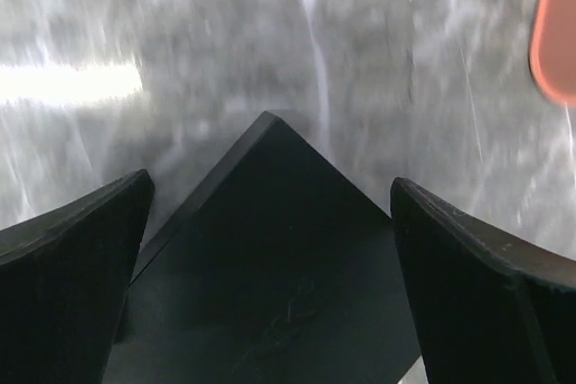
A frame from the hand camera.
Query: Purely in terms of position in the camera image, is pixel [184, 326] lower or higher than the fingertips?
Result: lower
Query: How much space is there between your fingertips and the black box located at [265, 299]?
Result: approximately 0.037 metres
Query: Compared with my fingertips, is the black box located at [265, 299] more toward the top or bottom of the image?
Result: bottom
